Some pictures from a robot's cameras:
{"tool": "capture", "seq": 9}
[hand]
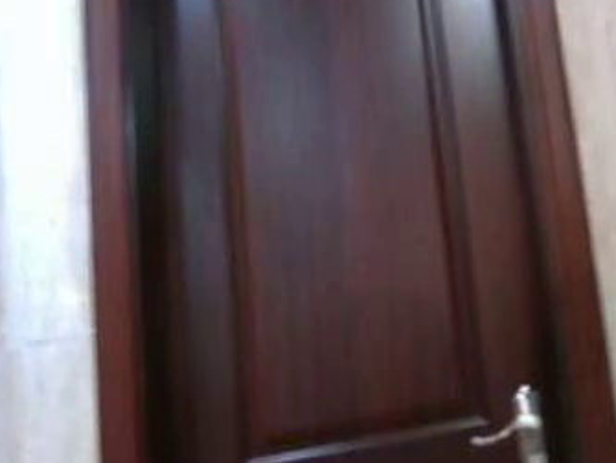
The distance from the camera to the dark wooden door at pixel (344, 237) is 115.9 centimetres.
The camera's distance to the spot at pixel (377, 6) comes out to 125.0 centimetres.
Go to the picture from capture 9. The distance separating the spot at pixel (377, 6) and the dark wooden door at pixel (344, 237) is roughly 37.0 centimetres.
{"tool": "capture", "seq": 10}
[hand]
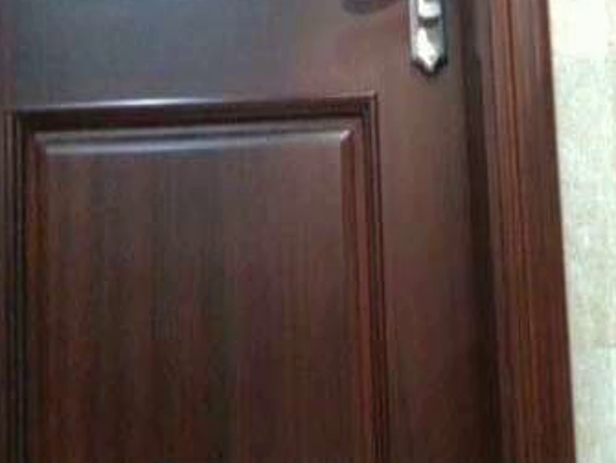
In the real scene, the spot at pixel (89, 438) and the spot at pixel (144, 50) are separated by 37.0 centimetres, point to point.
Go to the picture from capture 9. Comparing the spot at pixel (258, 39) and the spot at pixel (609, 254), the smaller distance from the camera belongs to the spot at pixel (609, 254).
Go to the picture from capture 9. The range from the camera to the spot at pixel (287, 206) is 119.9 centimetres.
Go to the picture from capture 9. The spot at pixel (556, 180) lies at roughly 97.3 centimetres from the camera.
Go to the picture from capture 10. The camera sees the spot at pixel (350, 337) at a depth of 75.1 centimetres.
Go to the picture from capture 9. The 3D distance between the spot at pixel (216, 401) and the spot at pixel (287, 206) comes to 31.0 centimetres.
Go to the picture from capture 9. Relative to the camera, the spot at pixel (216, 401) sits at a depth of 114.3 centimetres.
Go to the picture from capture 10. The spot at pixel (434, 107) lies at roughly 78.3 centimetres from the camera.
